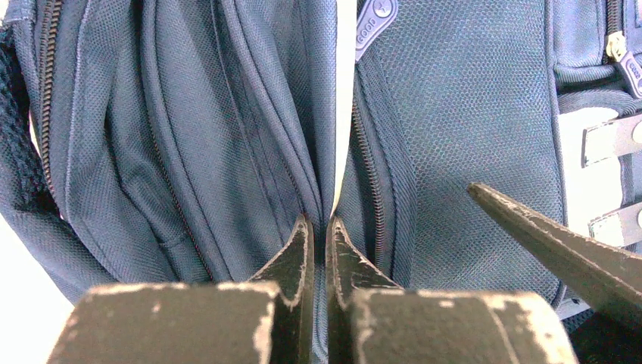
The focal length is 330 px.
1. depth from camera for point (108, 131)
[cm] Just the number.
11.4
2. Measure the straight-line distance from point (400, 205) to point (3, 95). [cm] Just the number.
14.3
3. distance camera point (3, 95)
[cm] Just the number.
9.6
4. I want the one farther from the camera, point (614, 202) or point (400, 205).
point (614, 202)
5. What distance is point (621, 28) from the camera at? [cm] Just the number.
17.9
